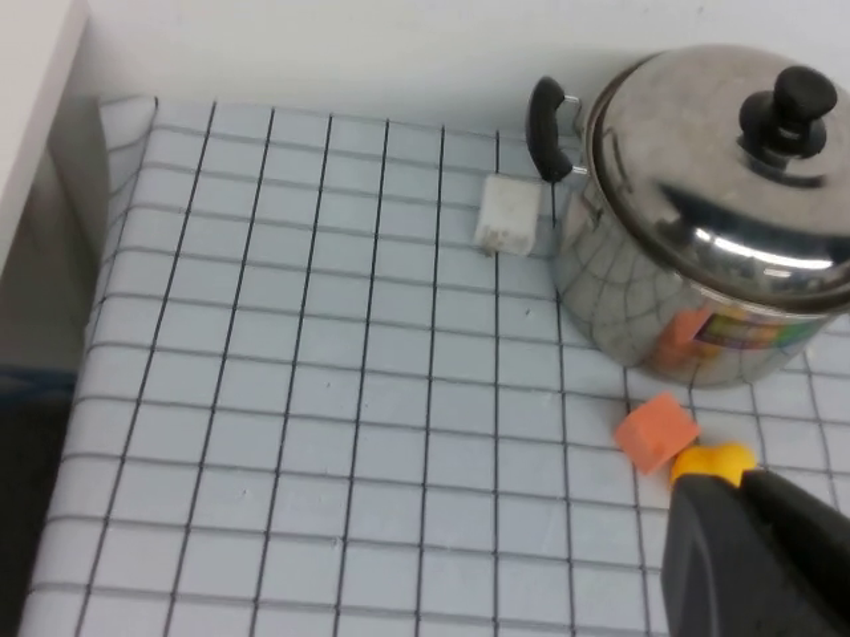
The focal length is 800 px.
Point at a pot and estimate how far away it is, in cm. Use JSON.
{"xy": [704, 255], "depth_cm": 47.8}
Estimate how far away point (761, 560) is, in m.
0.086
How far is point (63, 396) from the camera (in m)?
1.235
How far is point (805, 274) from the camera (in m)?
0.474
